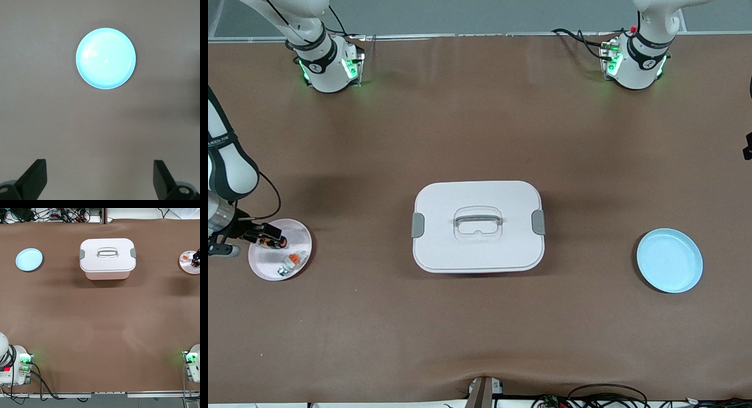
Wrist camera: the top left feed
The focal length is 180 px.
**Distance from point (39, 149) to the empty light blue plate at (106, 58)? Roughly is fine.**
396 mm

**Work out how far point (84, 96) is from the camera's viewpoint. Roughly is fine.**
612 mm

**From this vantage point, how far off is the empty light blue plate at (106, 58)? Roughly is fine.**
576 mm

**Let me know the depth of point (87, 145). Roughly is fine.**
646 mm

